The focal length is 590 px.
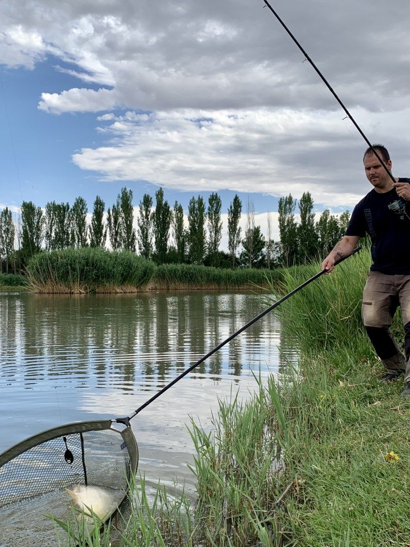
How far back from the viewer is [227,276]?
4046cm

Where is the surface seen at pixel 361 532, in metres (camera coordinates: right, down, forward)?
(0.70, 1.15, 2.54)

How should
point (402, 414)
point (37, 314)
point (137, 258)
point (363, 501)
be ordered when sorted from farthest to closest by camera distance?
point (137, 258) > point (37, 314) > point (402, 414) > point (363, 501)

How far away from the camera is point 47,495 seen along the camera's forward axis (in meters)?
3.84

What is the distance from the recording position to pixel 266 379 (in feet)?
26.1

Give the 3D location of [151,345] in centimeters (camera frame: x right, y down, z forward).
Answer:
(-105, 143, 1159)

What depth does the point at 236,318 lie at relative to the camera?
55.3 feet

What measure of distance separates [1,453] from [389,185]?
3.89 metres

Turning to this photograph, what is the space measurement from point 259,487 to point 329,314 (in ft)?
13.7

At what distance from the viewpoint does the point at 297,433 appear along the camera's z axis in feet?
14.2

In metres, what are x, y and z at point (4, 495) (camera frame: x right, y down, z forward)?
(-1.29, 1.43, 3.72)

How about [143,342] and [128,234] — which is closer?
[143,342]

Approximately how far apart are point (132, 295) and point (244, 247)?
23.9 m

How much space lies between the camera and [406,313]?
5.05 m

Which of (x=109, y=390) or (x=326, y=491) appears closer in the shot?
(x=326, y=491)

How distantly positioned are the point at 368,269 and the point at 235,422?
3450mm

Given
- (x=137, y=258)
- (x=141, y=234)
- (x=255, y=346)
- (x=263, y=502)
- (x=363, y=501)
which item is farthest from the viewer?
(x=141, y=234)

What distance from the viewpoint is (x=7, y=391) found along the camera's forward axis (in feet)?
23.9

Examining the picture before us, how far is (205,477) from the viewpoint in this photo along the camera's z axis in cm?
372

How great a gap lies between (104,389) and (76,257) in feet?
84.4

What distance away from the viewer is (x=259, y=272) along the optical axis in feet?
130

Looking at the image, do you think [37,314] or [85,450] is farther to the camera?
[37,314]

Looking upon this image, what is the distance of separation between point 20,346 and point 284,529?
9.25 metres
